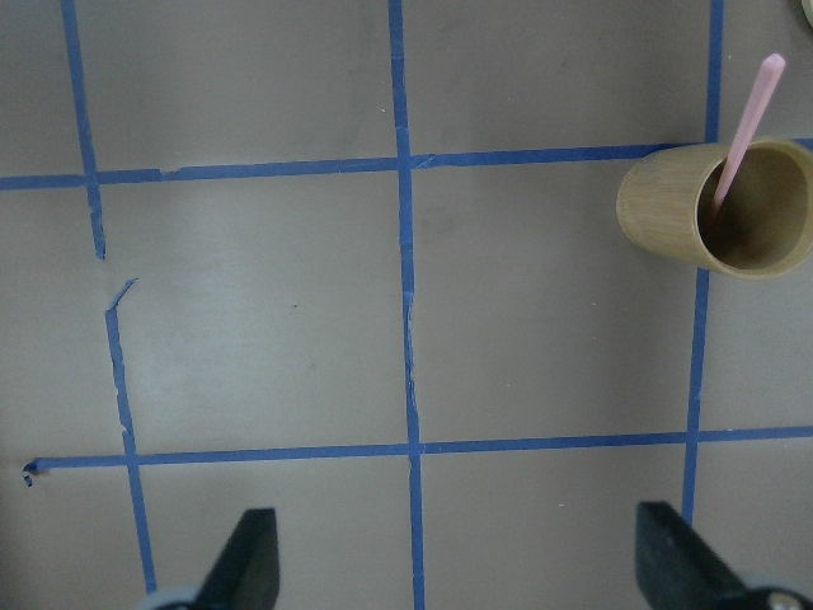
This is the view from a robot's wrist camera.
(1) My fingers vs the tan wooden cylinder: how far apart, left to right (cm)? A rough figure will do. Digits only. Count right as positive.
Solution: 23
(2) Up or down relative to the camera picture to get the arm pointing at the tan wooden cylinder?
Solution: up
